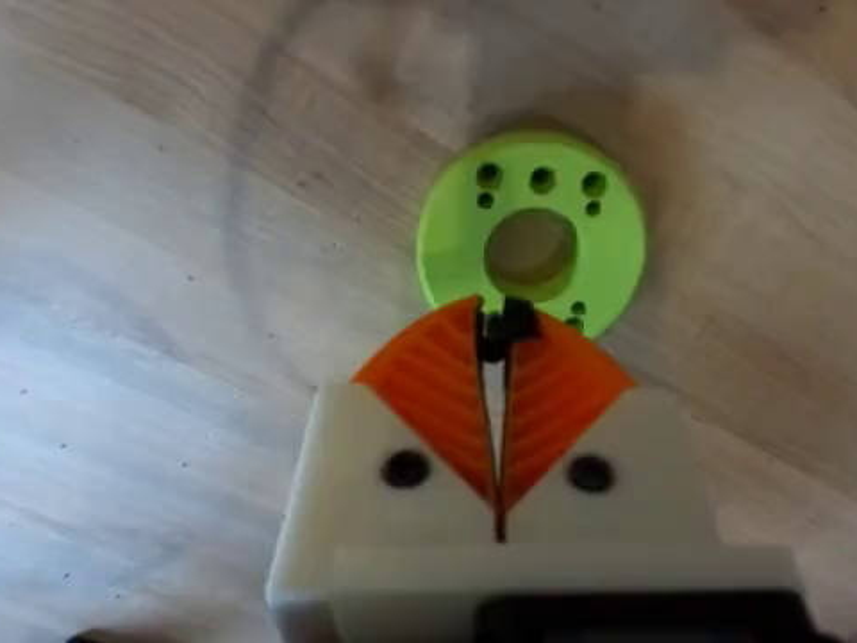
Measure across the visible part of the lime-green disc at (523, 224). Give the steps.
True size ≈ 8.7 cm
Edge pixels: (424, 206), (645, 248)
Apparent size = √((645 − 424)² + (248 − 206)²) = 225 px
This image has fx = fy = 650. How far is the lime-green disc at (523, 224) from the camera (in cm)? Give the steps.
Distance = focal length × true size ÷ apparent size = 650 × 8.7 ÷ 225 = 25.1 cm
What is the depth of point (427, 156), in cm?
25.7
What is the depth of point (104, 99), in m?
0.244
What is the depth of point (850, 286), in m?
0.287
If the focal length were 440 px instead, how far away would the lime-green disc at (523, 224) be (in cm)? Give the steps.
Distance = focal length × true size ÷ apparent size = 440 × 8.7 ÷ 225 = 17.0 cm
